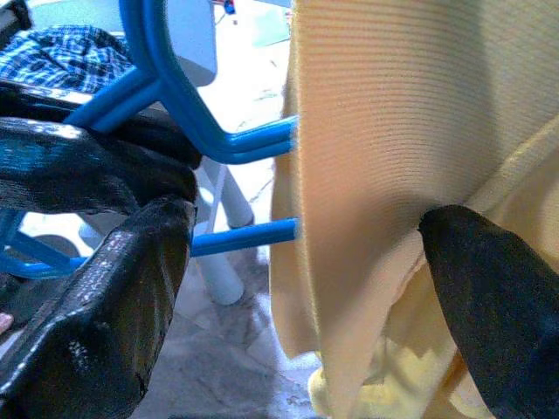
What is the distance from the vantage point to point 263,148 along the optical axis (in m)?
0.092

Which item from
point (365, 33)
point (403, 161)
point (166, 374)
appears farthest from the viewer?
point (166, 374)

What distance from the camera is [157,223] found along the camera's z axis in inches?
2.97

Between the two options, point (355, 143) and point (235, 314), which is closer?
point (355, 143)

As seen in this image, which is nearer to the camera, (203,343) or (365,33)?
(365,33)

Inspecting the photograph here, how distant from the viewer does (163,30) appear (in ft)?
0.217

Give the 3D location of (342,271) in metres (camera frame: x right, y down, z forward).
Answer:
(0.016, 0.017, 0.089)

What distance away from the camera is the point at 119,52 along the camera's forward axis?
0.611 meters

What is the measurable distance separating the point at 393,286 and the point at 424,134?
0.053 meters

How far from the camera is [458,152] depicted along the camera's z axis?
0.087m

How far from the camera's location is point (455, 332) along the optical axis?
8.3 cm

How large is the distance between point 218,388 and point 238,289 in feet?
0.714

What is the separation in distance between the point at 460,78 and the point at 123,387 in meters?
0.089

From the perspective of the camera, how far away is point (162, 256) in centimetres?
7.3

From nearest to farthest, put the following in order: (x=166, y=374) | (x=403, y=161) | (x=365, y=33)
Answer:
(x=365, y=33)
(x=403, y=161)
(x=166, y=374)

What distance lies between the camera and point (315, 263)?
3.10 inches

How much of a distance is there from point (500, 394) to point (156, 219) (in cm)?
7.6

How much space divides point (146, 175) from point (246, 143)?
26 millimetres

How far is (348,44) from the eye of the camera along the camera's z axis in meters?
0.061

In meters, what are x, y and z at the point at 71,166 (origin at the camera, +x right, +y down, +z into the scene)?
(-0.051, -0.009, 0.087)

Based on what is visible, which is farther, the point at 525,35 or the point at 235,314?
the point at 235,314

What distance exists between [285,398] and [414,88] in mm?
814

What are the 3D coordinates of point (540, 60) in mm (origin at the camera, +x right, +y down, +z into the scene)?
(55, -31, 75)
